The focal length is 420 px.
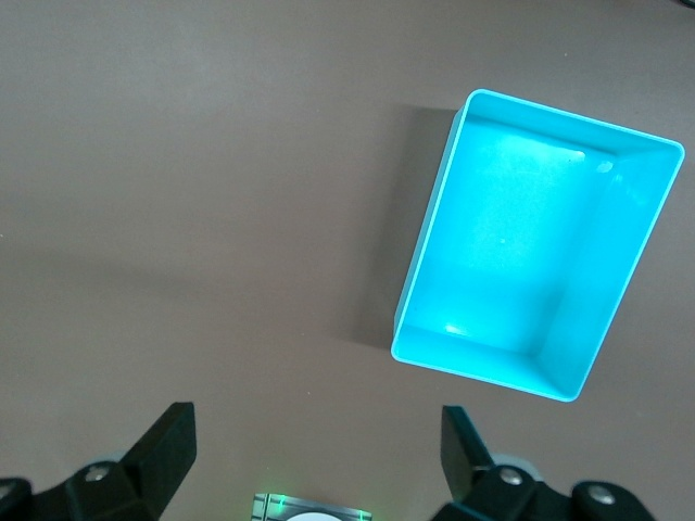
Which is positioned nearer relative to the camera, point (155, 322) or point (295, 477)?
point (155, 322)

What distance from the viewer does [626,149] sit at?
50.5 cm

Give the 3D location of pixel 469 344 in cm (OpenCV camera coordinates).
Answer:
(16.9, 11.7, 59.4)

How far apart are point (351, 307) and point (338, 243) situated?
9.5cm

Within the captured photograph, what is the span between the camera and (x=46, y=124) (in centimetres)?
55.4

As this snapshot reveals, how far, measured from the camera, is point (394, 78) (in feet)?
1.726

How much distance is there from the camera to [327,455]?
0.662 metres

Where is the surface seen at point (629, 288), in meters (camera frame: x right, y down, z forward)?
(0.388, 0.036, 0.579)

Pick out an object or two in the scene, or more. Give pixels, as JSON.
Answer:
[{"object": "bin", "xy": [424, 262]}]

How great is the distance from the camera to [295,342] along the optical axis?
2.024ft

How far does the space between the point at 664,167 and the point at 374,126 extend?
0.333 m

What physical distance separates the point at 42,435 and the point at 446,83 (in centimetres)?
81.3

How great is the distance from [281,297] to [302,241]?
8.8cm

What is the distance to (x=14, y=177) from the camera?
0.572 metres

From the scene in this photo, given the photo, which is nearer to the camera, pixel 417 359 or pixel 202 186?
pixel 417 359

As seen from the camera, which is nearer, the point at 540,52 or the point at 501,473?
the point at 501,473

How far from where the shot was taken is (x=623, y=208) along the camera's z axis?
1.660 feet

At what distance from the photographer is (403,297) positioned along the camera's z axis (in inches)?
21.15
